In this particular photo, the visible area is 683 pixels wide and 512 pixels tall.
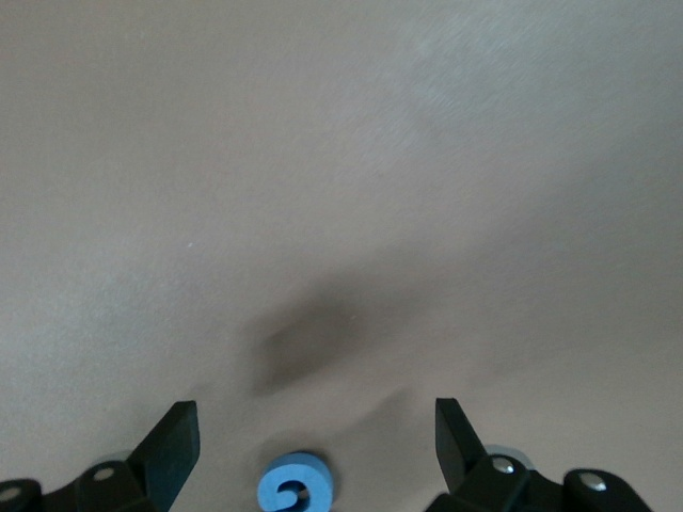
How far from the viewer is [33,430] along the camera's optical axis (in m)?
0.180

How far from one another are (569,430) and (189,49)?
22.4cm

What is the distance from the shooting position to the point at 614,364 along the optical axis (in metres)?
0.176

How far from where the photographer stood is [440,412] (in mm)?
139

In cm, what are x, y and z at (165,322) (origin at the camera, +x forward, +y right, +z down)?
(17.3, -7.5, 2.7)

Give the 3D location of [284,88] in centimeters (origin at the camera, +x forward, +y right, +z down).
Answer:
(16.2, -2.3, -6.7)

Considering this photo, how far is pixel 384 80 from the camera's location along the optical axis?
16.1 centimetres

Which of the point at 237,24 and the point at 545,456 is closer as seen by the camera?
the point at 237,24

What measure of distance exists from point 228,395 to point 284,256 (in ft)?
0.214

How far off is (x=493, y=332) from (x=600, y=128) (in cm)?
9.2

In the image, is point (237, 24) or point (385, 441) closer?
point (237, 24)

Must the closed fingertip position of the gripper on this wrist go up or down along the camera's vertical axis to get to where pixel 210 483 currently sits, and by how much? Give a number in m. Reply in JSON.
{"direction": "down", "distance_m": 0.041}

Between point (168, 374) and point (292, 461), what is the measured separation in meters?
0.065

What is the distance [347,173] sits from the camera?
0.543ft

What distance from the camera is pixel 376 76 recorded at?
0.528 ft

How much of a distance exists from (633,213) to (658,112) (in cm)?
4.1

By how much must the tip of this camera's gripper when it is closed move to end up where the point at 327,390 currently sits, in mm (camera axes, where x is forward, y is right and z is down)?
(13, 4, -3)

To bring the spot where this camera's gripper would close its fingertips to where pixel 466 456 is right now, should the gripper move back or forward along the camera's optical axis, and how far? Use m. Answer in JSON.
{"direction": "back", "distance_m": 0.051}

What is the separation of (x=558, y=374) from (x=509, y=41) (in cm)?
13.9

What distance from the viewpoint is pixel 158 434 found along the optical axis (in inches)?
4.86

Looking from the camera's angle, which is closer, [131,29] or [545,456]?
[131,29]

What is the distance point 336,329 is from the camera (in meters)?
0.174

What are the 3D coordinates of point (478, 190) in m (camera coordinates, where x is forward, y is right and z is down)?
(0.166, 0.054, -0.027)

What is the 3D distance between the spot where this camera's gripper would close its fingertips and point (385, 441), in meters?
0.039

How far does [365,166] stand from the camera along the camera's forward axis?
0.542 ft
